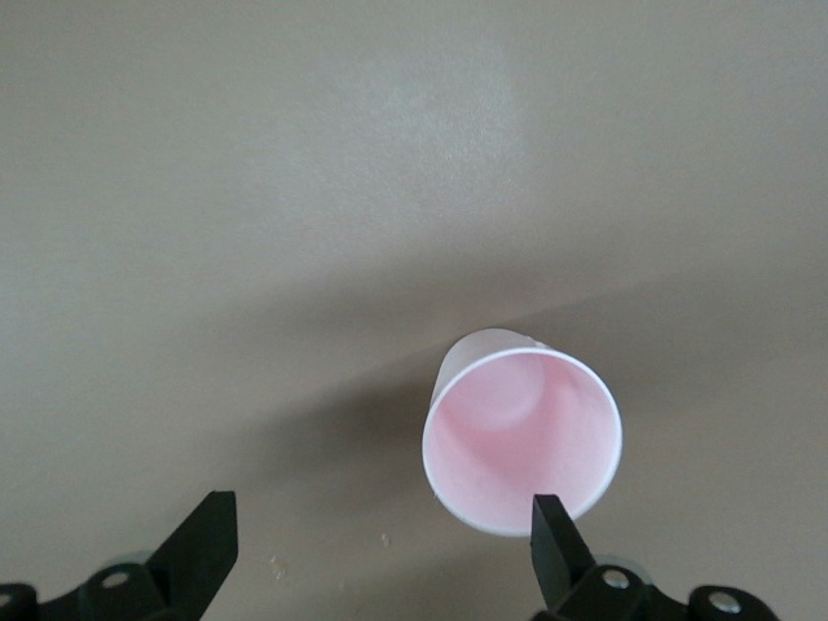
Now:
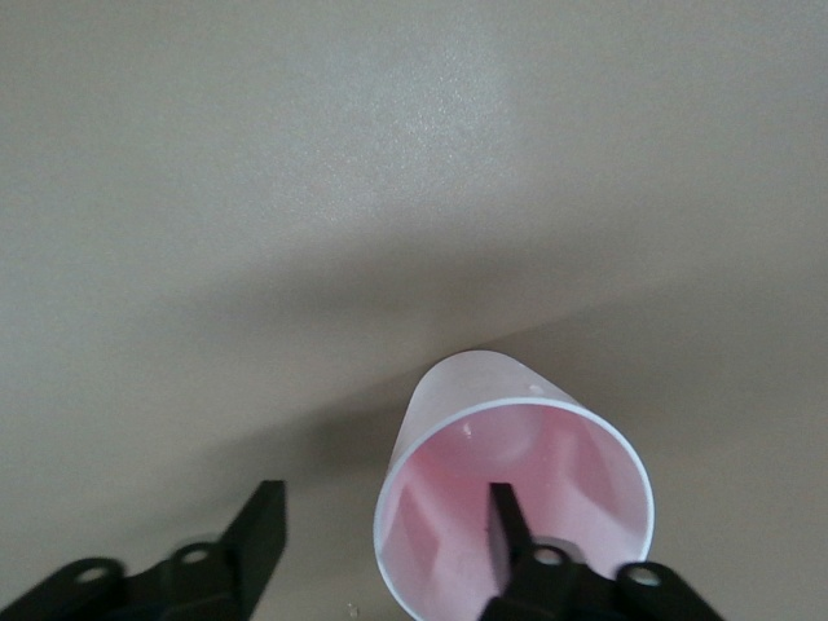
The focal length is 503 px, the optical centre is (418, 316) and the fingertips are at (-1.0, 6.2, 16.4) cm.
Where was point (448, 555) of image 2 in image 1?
[471, 477]
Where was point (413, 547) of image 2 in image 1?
[448, 468]
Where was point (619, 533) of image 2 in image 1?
[599, 456]
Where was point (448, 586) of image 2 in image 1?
[471, 495]
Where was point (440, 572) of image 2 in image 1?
[467, 487]
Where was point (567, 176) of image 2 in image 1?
[568, 195]
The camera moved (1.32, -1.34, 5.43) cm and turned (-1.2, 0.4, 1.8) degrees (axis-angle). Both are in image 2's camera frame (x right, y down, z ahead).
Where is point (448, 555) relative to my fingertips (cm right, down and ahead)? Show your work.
In image 1: (471, 477)
Lens distortion: small
Corrected for the turn = (471, 477) rotated by (1.2, -0.4, -1.8) degrees = (472, 464)
Shift in y = 464 - 555 = -91 px
Pixels from centre = 464 - 316 = 148 px
Depth = (focal length * move down - pixels from centre * move ahead) / shift = (503 * (-1.34) - 148 * 5.43) / (-91) = (-674.02 - 803.64) / (-91) = -1477.66 / (-91) = 16.2 cm
Right of the camera = (x - centre x) * depth / focal length = (448 - 418) * 16.2 / 503 = 1.0 cm
Down from the camera = (y - centre y) * depth / focal length = (555 - 316) * 16.2 / 503 = 7.7 cm
From the fingertips = (right, down, depth) - fingertips = (1.0, 7.7, 16.2) - (-1.0, 6.2, 16.4) = (2.0, 1.5, -0.2) cm
Between the fingers? maybe
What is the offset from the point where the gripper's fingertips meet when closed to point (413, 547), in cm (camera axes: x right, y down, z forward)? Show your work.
In image 1: (448, 468)
Lens distortion: small
Corrected for the turn = (448, 468) rotated by (1.2, -0.4, -1.8) degrees = (449, 456)
Shift in y = 456 - 547 = -91 px
Pixels from centre = 456 - 316 = 140 px
Depth = (focal length * move down - pixels from centre * move ahead) / shift = (503 * (-1.34) - 140 * 5.43) / (-91) = (-674.02 - 760.2) / (-91) = -1434.22 / (-91) = 15.8 cm
Right of the camera = (x - centre x) * depth / focal length = (413 - 418) * 15.8 / 503 = -0.2 cm
Down from the camera = (y - centre y) * depth / focal length = (547 - 316) * 15.8 / 503 = 7.3 cm
From the fingertips = (right, down, depth) - fingertips = (-0.2, 7.3, 15.8) - (-1.0, 6.2, 16.4) = (0.8, 1.1, -0.6) cm
Between the fingers? maybe
